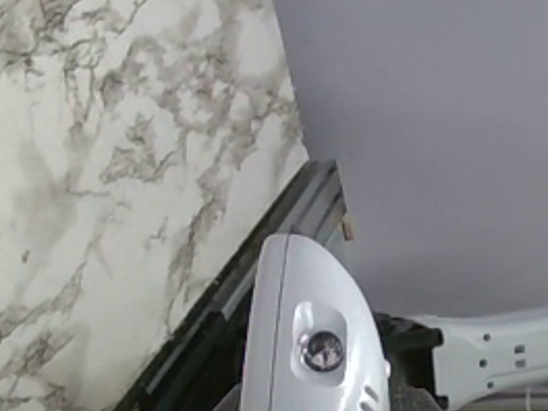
From where this photo was taken, how far away is the surface at [13, 343] (inches)?
15.6 in
Note to self: check how much farther the surface at [513, 208] is from the camera than the surface at [368, 399]. Report lengths in inches.
27.1 in
From the surface at [420, 258], how far is the surface at [13, 343] (inches)?
21.2 in
How far into the scene is the surface at [23, 138], counting from the camera (inches)?
16.5 in
I want to know how far the surface at [420, 258] is from the camera. Report lengths in inches.
33.7 in
Tell me how far it is between the surface at [513, 208] and the surface at [181, 98]. Report lengths in inches.
15.1 in
